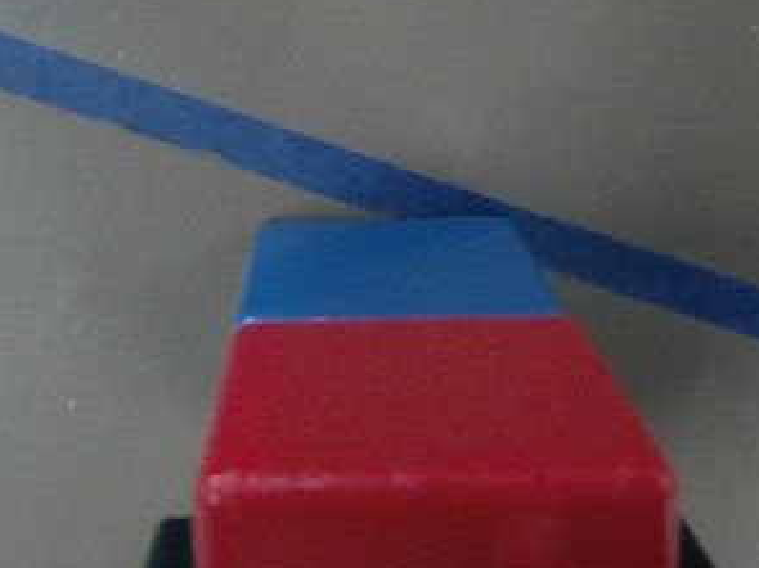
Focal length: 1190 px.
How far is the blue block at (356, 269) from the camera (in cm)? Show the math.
Real size ≈ 4.7 cm
Opposite edges: (247, 272), (537, 265)
Size in pixels = sqrt((537 - 247)^2 + (272 - 265)^2) = 290 px
Depth = focal length * real size / size in pixels = 1190 * 4.7 / 290 = 19.3 cm
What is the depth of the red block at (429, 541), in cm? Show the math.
Real size ≈ 4.9 cm
Opposite edges: (196, 541), (675, 541)
Size in pixels = 675 - 196 = 479 px
Depth = focal length * real size / size in pixels = 1190 * 4.9 / 479 = 12.2 cm
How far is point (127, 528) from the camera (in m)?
0.24
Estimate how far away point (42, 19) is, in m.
0.21
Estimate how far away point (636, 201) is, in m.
0.22
